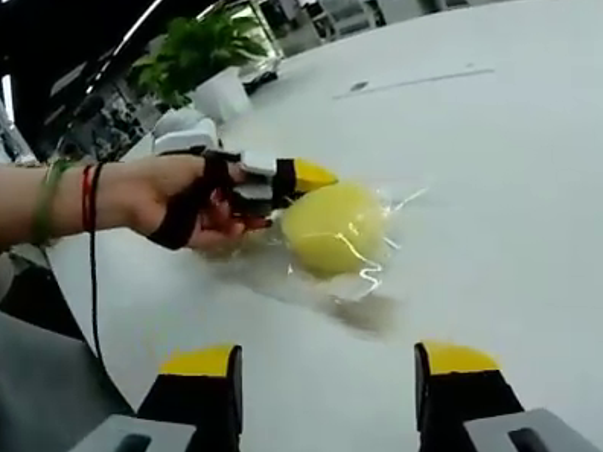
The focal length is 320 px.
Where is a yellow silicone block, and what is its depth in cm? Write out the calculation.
Location: (334, 227)
Opposite edges: (289, 246), (385, 214)
Apparent span = sqrt((385 - 289)^2 + (246 - 214)^2) = 101 px
Real span: about 7.9 cm
Depth = focal length * real span / apparent span = 320 * 7.9 / 101 = 25.0 cm
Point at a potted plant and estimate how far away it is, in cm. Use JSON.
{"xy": [195, 63], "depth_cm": 71.6}
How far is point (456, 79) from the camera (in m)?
0.432
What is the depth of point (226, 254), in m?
0.348
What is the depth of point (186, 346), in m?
0.263
